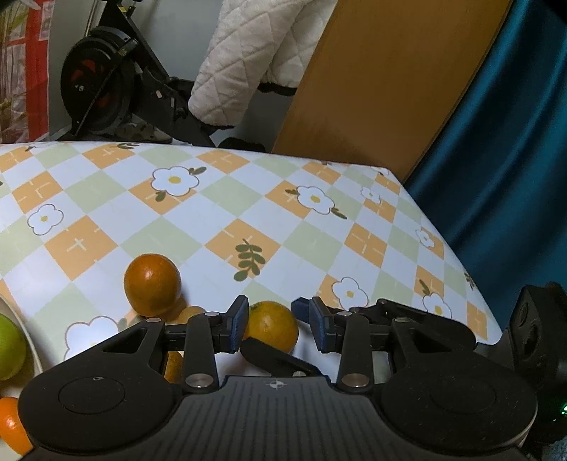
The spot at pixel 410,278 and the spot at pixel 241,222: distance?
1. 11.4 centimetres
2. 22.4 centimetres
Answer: 2
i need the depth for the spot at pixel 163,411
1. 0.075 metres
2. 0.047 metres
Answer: 2
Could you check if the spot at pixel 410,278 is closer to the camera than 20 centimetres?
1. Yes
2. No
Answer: 2
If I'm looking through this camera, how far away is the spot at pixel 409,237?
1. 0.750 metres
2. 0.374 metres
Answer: 2
